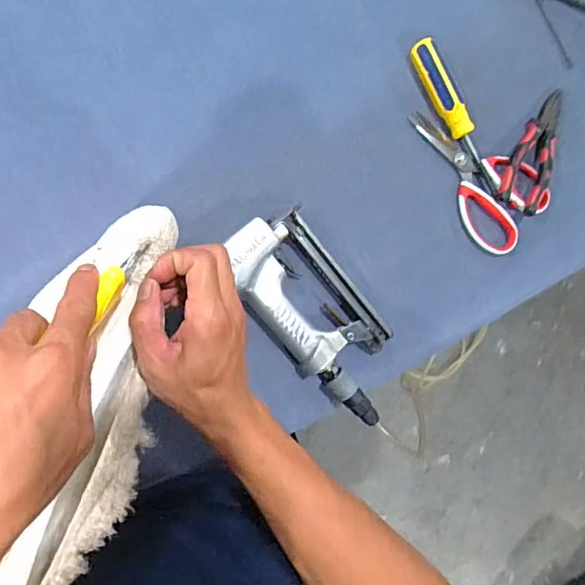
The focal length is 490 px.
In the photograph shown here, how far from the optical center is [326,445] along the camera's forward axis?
1.276 metres

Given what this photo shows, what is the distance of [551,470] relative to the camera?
1.416m

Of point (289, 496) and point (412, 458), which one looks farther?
point (412, 458)

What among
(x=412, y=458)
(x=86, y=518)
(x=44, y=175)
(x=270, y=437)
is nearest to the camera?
(x=86, y=518)

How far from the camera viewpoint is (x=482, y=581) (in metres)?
1.298

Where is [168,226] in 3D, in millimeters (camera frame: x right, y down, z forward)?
(-87, -47, 348)

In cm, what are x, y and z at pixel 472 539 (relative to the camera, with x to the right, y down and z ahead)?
(48.2, 66.0, 131.4)

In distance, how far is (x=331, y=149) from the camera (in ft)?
1.785

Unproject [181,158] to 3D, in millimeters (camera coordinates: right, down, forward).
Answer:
(-120, -144, 530)

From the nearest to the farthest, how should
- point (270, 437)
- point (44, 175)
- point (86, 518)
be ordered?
point (86, 518), point (270, 437), point (44, 175)

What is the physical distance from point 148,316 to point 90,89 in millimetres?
312

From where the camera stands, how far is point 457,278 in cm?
58.4

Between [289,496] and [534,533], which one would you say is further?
[534,533]

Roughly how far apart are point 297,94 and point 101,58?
208mm

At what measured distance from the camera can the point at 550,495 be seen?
1.404 metres

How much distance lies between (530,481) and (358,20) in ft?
4.389

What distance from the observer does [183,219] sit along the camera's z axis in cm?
52.5

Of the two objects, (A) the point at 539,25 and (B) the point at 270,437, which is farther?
(A) the point at 539,25

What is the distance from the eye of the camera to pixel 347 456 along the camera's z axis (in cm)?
128.3

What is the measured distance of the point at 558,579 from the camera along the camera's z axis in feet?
4.351

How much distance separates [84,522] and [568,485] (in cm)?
149.5

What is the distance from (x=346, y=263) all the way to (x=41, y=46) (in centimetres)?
39.0

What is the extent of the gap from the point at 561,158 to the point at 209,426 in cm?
51.0
